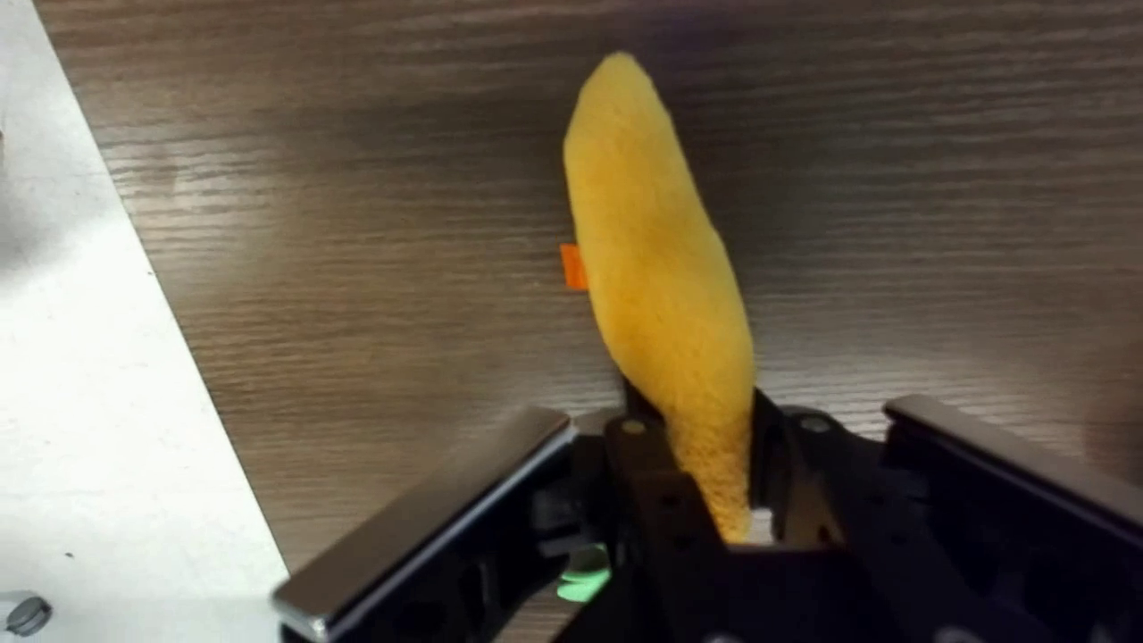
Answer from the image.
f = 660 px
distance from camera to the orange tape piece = 166 mm
